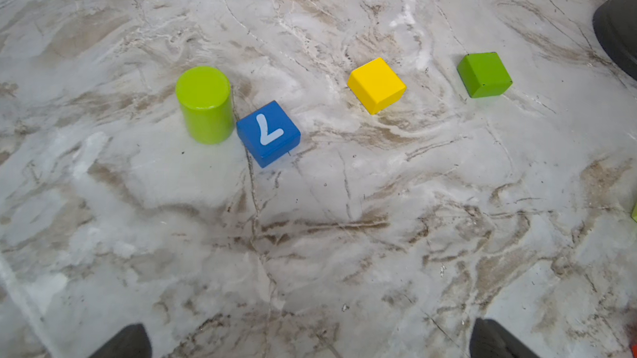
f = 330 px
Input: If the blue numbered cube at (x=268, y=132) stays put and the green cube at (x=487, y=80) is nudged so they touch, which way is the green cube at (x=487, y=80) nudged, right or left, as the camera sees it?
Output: left
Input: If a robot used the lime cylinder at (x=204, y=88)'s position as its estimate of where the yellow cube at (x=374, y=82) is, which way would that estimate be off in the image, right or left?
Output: left
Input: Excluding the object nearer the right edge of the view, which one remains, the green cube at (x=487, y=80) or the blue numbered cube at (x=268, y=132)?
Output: the blue numbered cube
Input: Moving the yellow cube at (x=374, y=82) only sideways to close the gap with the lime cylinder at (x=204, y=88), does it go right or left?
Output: left
